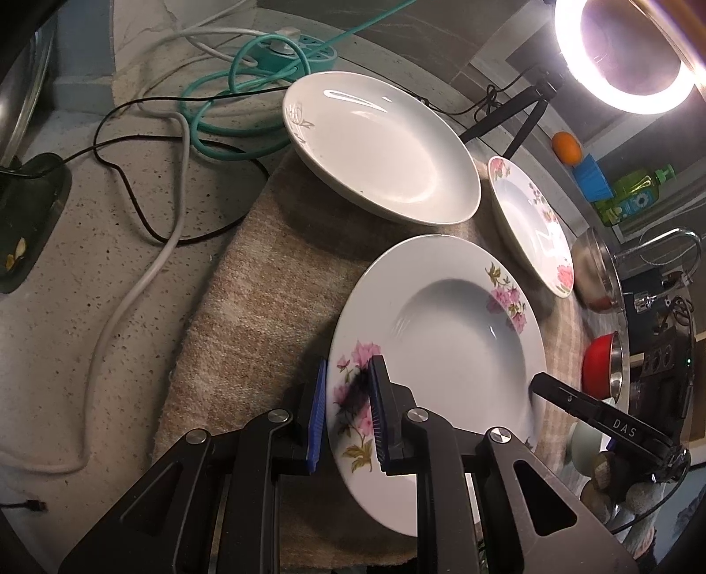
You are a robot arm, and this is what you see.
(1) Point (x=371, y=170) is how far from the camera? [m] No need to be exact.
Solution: 0.20
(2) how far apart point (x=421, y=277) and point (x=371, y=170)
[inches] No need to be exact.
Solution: 4
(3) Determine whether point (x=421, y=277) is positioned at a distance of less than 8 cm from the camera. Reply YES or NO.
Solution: NO
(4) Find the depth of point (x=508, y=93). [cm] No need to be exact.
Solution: 37
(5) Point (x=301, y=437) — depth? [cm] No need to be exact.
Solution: 8
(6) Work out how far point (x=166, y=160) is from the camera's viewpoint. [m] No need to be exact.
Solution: 0.17
